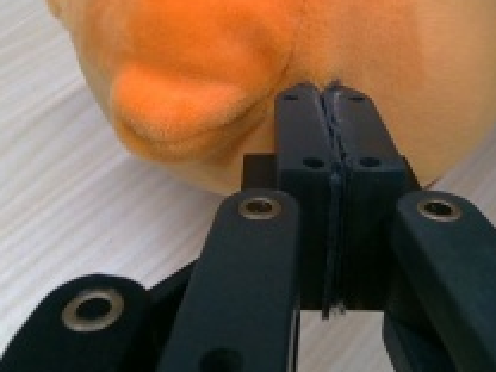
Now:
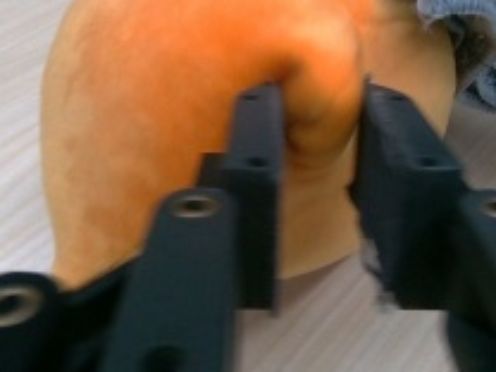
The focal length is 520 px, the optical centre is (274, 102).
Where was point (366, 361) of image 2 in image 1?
hidden
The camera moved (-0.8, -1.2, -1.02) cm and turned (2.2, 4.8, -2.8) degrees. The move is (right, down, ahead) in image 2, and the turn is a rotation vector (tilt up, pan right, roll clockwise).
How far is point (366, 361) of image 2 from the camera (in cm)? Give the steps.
In image 1: hidden, so can't triangulate
Depth by eye ≈ 17.0 cm
